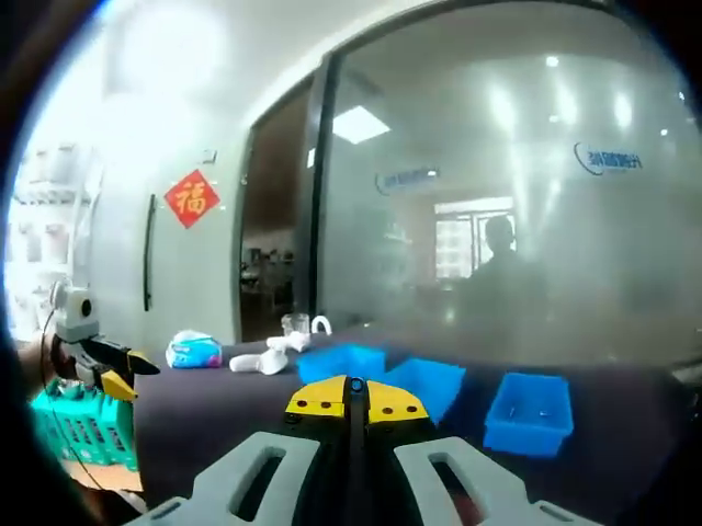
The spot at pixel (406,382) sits 16 in from the camera.
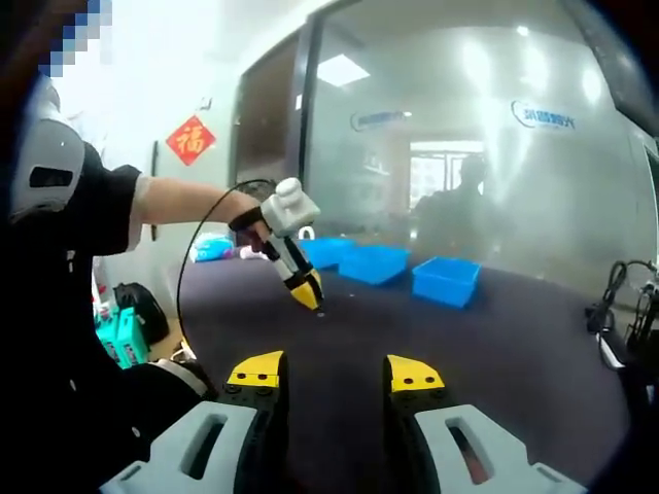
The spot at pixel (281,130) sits 48 in from the camera.
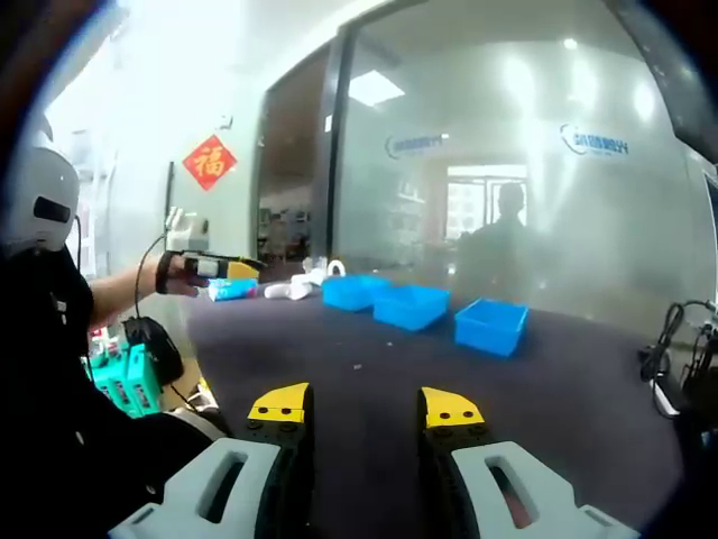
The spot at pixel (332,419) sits 8 in from the camera.
